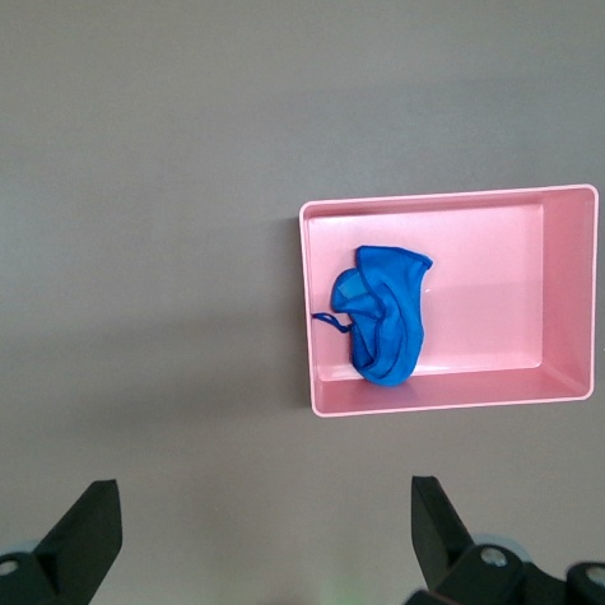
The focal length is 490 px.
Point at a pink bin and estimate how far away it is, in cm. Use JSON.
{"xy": [508, 287], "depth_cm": 64.2}
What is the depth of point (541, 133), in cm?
61.3
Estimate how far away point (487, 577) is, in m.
0.098
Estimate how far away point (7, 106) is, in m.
0.610
